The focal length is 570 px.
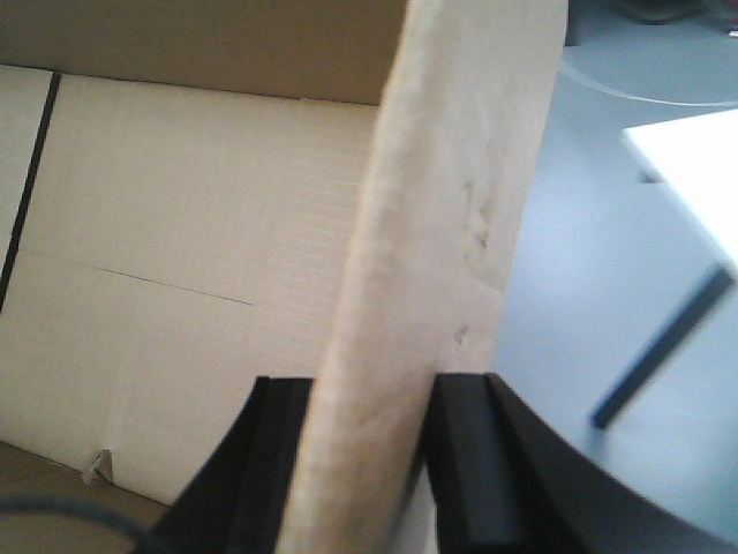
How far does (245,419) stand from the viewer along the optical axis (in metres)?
0.10

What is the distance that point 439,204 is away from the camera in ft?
0.34

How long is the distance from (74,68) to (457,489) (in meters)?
0.42

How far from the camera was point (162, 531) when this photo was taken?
7.4cm

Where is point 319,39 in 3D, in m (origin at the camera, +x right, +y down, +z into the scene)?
(-0.023, -0.104, 0.270)

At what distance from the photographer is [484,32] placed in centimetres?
11.4

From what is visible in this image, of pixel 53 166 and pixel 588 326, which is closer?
pixel 53 166

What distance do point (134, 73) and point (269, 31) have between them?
15.7 cm

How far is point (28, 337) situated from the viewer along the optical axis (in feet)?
1.33

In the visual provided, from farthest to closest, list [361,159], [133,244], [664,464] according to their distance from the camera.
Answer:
[664,464], [133,244], [361,159]

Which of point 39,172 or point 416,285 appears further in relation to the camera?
point 39,172

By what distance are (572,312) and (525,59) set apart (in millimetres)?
1083

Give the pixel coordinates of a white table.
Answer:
[692,172]

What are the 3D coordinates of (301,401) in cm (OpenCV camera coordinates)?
(-1.2, 2.5, 9.9)

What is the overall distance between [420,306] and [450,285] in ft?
0.08

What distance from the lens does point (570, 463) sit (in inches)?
3.21

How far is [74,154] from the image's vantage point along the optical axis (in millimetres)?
401

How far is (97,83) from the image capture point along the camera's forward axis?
0.41m
